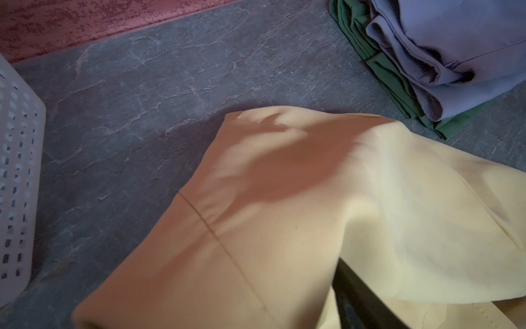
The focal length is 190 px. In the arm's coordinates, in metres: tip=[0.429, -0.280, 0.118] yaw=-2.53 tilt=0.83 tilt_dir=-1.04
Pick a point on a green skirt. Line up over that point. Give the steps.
Green skirt: at (392, 77)
Spot straight below the gripper: (252, 252)
Offset right in the picture ≈ 0.192 m
Offset up in the picture ≈ 0.208 m
Picture right, in the arm's axes = (cos(yaw), sin(yaw)) = (cos(-2.53), sin(-2.53)) = (-0.819, -0.574)
Picture up, in the arm's axes = (-sin(yaw), cos(yaw)) = (0.574, -0.819)
Move = offset right · picture right + offset up · picture up = 0.192 · (-0.819, -0.574) + 0.208 · (0.574, -0.819) = (-0.038, -0.281) m
Goal = tip + move = (0.429, -0.280) + (-0.038, -0.281) = (0.391, -0.561) m
Distance to move = √((-0.038)² + (-0.281)²) = 0.284 m
Lined up to begin with (within 0.02 m)? 0.284 ≥ 0.02, so no
